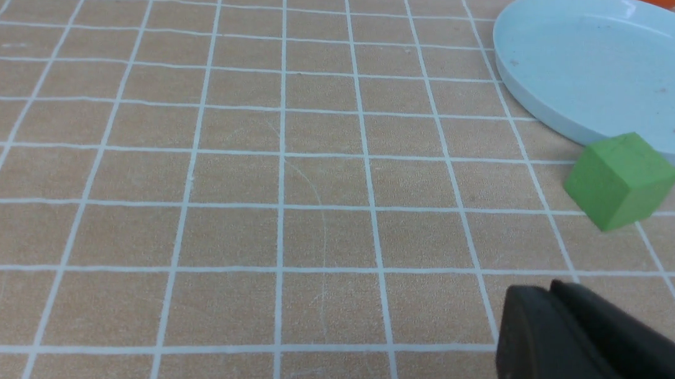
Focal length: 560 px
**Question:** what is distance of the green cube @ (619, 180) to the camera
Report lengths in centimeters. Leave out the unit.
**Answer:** 26.8

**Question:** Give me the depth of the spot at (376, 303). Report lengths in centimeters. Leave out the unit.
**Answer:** 24.1

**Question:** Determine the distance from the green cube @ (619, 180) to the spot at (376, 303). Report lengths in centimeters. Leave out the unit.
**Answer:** 13.1

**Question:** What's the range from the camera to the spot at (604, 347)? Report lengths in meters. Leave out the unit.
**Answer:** 0.094

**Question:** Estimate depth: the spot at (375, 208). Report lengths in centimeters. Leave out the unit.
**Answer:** 28.1

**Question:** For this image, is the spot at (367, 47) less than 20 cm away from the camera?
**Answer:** nope

